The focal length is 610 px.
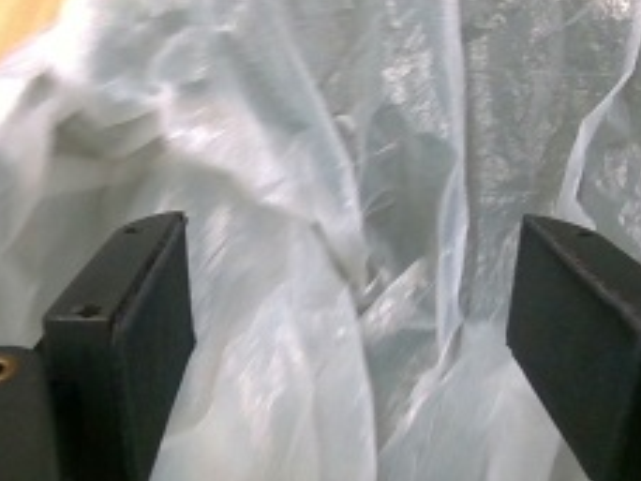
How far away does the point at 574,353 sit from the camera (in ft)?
0.303

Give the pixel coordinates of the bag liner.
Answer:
(380, 223)

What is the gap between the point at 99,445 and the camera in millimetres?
78

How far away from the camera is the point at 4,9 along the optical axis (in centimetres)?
44.3

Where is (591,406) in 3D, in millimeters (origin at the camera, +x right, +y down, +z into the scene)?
(39, 24, 87)

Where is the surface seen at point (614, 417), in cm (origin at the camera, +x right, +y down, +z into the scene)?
(4.0, 2.4, 8.1)

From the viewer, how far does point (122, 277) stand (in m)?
0.086

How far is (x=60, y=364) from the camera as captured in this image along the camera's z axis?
0.249ft

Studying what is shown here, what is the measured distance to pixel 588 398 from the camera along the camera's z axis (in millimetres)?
88

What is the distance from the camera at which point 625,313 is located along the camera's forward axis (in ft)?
0.261

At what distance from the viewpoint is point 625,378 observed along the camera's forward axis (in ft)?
0.260
